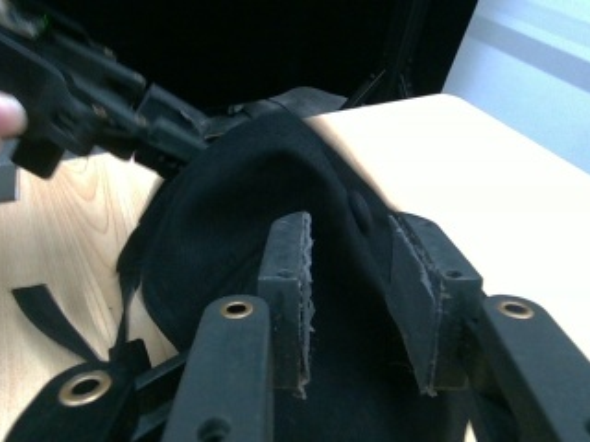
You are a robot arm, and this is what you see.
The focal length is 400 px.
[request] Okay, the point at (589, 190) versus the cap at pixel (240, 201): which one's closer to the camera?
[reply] The cap at pixel (240, 201)
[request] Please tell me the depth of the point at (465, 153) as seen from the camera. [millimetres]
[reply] Approximately 430 millimetres
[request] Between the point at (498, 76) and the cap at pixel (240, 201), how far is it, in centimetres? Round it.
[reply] Approximately 144 centimetres
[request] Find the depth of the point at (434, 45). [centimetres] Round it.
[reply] Approximately 121 centimetres
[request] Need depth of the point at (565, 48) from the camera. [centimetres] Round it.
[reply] Approximately 115 centimetres
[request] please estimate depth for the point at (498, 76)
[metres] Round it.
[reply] Approximately 1.33 metres
